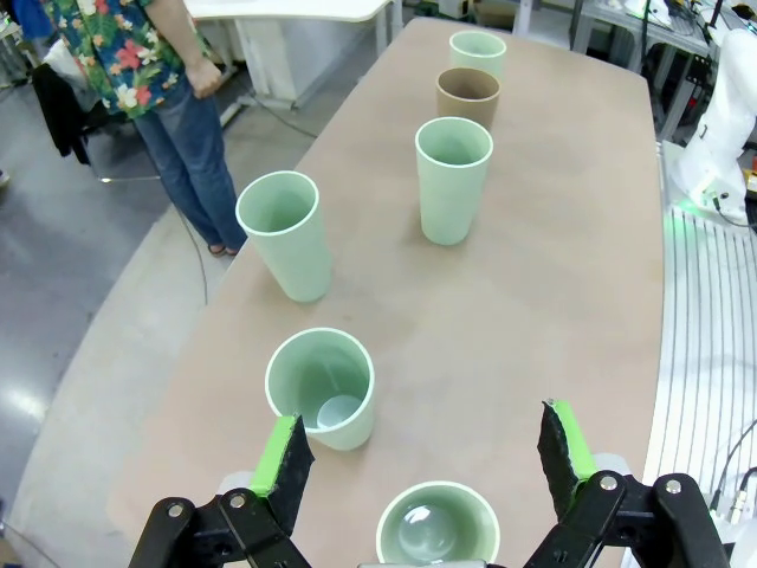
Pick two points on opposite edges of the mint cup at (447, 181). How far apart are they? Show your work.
Real size ≈ 7.6 cm
Edge pixels: (419, 181), (484, 181)
Size in the image = 484 - 419 = 65 px
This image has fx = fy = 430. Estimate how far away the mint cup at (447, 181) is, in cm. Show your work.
Depth = focal length × real size / size in the image = 430 × 7.6 / 65 = 50.3 cm
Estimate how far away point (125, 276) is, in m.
1.743
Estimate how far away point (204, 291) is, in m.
1.673
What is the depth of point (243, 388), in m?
0.501
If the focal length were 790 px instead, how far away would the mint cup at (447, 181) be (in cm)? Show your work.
Depth = focal length × real size / size in the image = 790 × 7.6 / 65 = 92.4 cm
